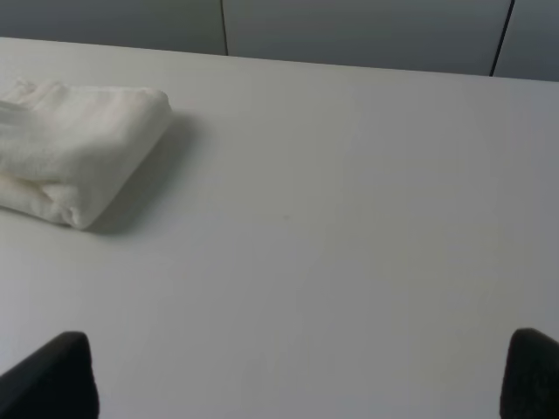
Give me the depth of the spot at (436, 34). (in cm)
About 71.1 centimetres.
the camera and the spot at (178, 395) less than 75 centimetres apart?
Yep
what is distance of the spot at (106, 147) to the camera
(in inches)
Approximately 19.1 inches.
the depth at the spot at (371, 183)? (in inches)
Its depth is about 20.3 inches.
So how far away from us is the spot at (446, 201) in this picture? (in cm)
Approximately 49.7 centimetres.
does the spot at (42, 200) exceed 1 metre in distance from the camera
Nope
